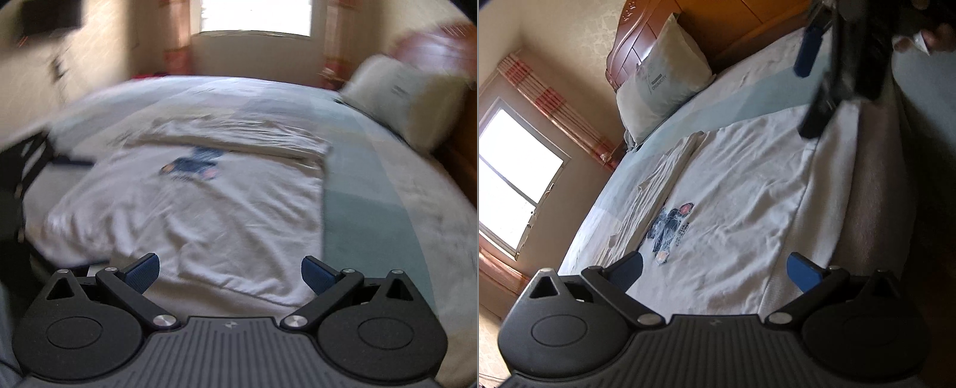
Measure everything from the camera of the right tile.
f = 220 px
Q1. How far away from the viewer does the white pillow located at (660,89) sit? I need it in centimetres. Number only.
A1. 87.8

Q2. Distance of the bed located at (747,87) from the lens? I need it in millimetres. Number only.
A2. 500

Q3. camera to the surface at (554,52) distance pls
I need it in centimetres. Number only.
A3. 151.7

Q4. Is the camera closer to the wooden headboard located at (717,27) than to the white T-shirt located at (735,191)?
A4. no

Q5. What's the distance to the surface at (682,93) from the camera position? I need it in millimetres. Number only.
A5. 871

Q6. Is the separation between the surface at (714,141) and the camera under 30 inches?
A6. yes

